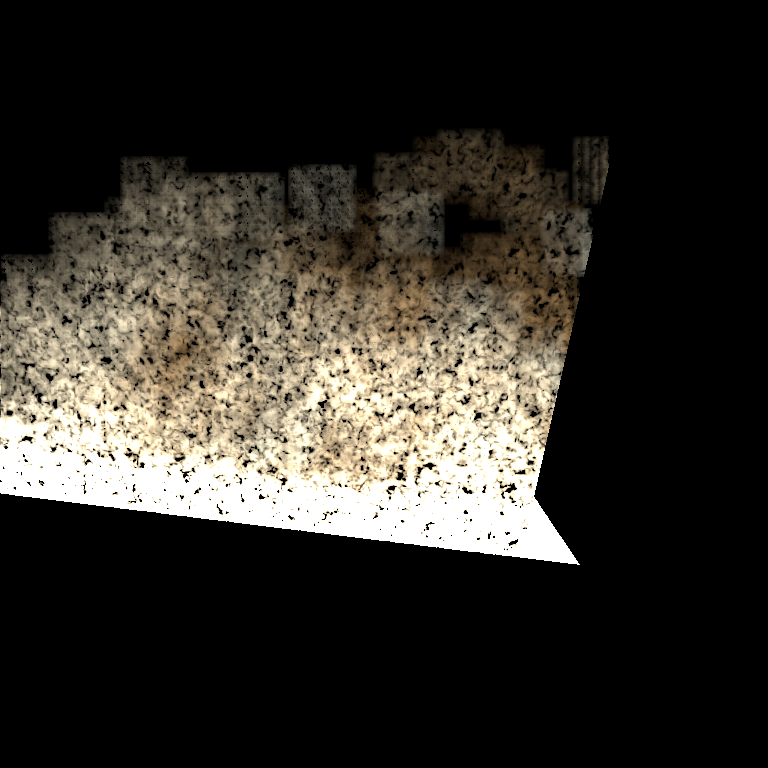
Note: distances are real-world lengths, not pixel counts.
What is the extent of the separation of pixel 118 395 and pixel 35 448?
473 mm

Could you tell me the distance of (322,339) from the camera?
6.319 ft

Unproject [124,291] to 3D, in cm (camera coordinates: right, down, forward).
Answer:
(-107.2, -38.2, 188.6)

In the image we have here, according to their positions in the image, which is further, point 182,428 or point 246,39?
point 182,428

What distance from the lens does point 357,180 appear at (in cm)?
178.5

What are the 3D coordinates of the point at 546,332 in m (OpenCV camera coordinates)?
(0.682, -0.216, 1.914)

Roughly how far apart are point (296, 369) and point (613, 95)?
5.322ft

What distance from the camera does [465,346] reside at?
192.9 centimetres

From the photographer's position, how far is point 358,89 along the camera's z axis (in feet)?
5.623

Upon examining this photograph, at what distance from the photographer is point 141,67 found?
170.1 cm

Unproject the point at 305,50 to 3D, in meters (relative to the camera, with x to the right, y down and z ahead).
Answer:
(-0.290, -1.232, 1.686)

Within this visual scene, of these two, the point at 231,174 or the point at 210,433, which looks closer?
the point at 231,174

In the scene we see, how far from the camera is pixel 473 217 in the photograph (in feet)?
5.950

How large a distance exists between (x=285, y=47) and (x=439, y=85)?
1.920 ft

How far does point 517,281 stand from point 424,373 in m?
0.536

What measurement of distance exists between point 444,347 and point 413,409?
0.301m

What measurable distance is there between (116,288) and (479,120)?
5.233ft

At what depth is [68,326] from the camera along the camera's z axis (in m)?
1.920

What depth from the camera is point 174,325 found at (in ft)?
6.286

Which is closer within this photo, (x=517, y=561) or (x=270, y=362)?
(x=270, y=362)

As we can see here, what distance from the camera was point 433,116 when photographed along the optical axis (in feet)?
5.686
